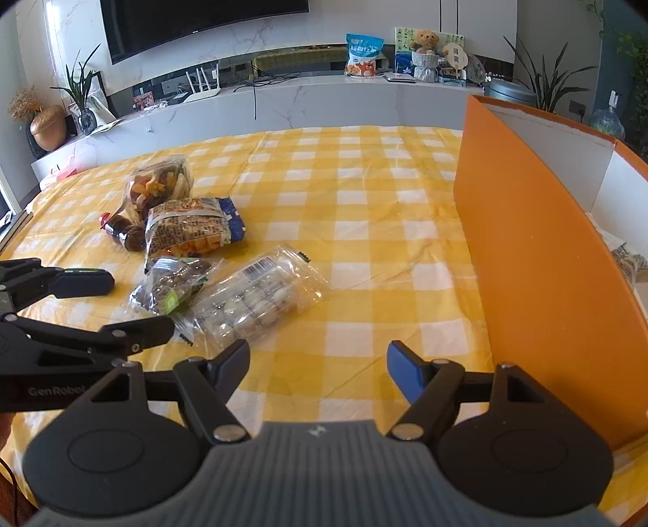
Query: Could you tell me how far apart point column 431, row 92 and the small red-capped bottle seen at column 122, row 233 really are? Roughly is fine.
Result: roughly 57 inches
Query: How much distance separates the camera from the blue-edged packet seen at column 190, row 231? Roughly is fine.
Result: roughly 9 inches
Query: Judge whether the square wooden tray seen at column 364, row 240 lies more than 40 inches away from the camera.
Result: no square wooden tray in view
Query: Is there a white marble counter in this image?
Result: yes
Query: At what distance from the camera does point column 106, row 65 appear? Roughly is fine.
Result: roughly 48 inches
Query: Could you estimate how far point column 347, row 304 is from the camera? Roughly is fine.
Result: roughly 8 inches
Query: Is there an orange box in view?
Result: yes
